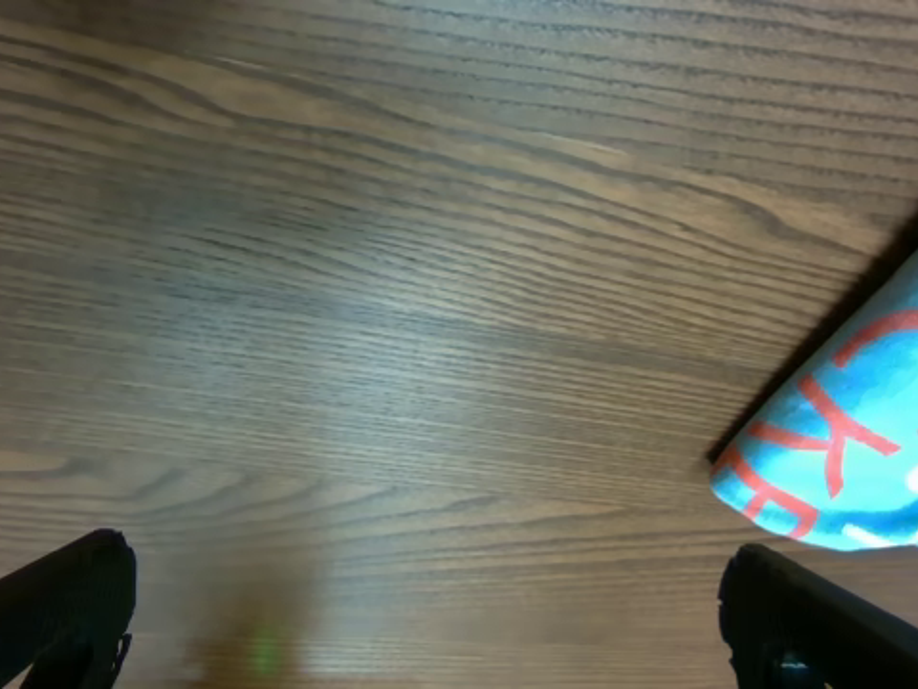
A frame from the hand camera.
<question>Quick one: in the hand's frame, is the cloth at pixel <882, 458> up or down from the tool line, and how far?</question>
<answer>85 mm down</answer>
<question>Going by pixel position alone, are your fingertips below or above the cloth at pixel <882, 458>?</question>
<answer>below</answer>
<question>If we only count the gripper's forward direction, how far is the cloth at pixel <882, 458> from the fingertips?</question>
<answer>approx. 142 mm</answer>
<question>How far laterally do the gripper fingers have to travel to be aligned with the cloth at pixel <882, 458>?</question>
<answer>191 mm to the right</answer>
